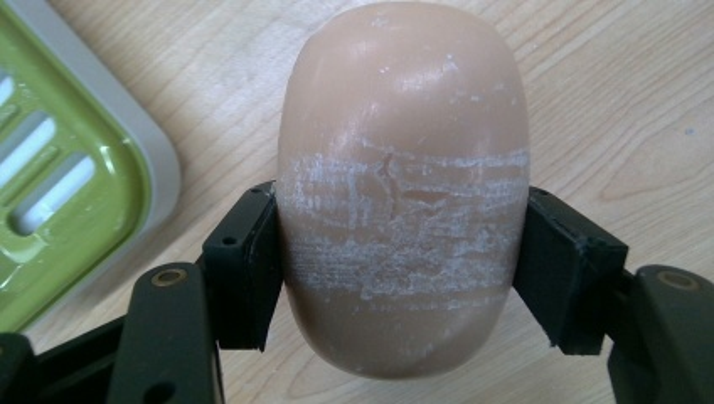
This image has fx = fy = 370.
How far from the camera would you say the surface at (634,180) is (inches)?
~5.2 in
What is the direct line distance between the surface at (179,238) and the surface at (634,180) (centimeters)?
~17.1 cm
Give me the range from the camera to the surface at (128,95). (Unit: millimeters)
~117 mm
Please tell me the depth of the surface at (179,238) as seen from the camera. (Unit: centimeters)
~14.2 cm
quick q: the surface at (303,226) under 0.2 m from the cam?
yes
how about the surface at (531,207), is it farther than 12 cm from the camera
no
